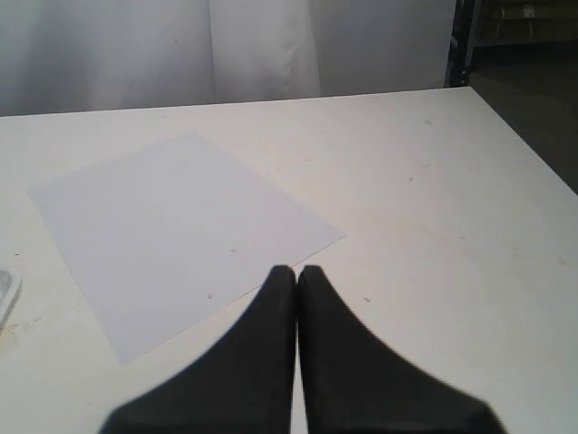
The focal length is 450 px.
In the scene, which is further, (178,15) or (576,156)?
(576,156)

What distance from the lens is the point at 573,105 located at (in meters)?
2.150

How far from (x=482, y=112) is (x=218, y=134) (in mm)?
351

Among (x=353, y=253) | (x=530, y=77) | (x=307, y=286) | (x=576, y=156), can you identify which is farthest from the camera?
(x=530, y=77)

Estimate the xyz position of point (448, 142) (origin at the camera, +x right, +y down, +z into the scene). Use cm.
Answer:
(19.1, -8.9, 54.2)

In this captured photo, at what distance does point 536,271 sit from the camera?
1.203ft

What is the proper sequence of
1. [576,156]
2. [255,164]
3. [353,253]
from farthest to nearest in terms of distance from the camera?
[576,156]
[255,164]
[353,253]

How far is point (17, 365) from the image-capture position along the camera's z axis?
1.028 ft

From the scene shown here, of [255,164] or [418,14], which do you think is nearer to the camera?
[255,164]

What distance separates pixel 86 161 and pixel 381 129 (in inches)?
14.22

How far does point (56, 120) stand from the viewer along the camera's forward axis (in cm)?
63.2

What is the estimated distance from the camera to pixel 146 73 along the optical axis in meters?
0.709

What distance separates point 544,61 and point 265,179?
108.73 inches

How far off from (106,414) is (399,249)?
0.823 feet

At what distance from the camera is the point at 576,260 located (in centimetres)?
37.5

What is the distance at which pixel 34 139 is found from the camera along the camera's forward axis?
0.587 metres

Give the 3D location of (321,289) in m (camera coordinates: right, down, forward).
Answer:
(0.007, 0.016, 0.101)

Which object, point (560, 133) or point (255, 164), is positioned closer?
point (255, 164)

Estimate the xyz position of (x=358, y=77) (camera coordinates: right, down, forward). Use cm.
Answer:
(11.8, -23.6, 76.3)

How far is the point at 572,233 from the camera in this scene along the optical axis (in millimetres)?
402

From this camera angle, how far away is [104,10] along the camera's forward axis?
25.98 inches

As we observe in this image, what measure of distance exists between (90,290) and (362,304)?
0.701 ft

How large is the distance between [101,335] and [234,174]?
0.746ft
